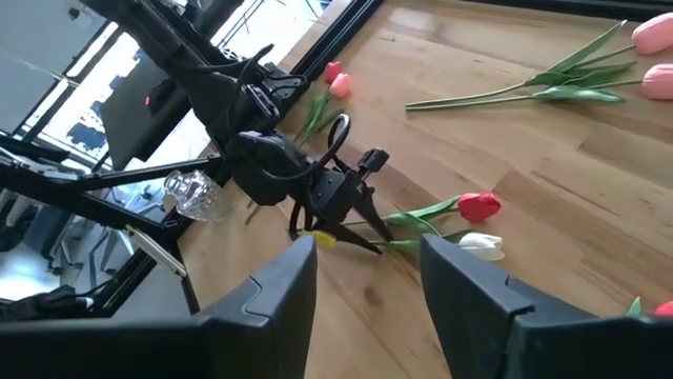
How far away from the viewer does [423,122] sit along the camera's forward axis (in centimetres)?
52.8

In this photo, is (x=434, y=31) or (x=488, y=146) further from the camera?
(x=434, y=31)

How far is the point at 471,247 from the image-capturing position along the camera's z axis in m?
0.373

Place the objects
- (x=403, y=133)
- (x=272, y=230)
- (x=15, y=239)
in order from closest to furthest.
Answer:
(x=403, y=133)
(x=272, y=230)
(x=15, y=239)

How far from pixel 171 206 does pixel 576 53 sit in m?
0.807

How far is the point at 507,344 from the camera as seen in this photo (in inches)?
2.40

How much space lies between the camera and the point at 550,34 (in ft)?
1.557

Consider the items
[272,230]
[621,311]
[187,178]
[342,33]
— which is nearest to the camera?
[621,311]

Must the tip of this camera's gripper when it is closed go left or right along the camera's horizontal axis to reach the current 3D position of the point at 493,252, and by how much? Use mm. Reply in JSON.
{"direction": "right", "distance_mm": 150}

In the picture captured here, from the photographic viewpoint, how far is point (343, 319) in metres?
0.447

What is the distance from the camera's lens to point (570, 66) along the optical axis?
420 millimetres

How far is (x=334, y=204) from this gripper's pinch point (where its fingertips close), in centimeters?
27.2

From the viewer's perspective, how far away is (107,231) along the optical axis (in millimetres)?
2937

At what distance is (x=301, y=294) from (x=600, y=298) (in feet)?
1.162

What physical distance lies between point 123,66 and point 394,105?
3.062 metres

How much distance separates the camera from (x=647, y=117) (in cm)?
36.2

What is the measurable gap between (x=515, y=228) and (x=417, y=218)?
0.373ft

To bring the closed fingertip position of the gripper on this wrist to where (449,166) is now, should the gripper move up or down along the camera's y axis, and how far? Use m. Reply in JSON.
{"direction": "up", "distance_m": 0.050}

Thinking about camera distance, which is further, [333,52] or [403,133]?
[333,52]

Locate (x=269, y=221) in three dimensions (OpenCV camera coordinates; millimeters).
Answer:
(-132, 57, 614)

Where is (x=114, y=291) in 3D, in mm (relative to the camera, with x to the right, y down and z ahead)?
(-516, 228, 762)

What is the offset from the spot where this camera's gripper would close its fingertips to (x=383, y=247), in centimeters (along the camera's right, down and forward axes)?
(4.4, 6.1, 35.6)

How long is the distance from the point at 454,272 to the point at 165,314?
0.719 m

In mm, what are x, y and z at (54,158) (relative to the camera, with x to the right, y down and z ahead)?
(-1998, -216, 2336)

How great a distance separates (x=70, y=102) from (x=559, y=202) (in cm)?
340.8

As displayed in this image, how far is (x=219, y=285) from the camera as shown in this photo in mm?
608

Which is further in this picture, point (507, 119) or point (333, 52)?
point (333, 52)
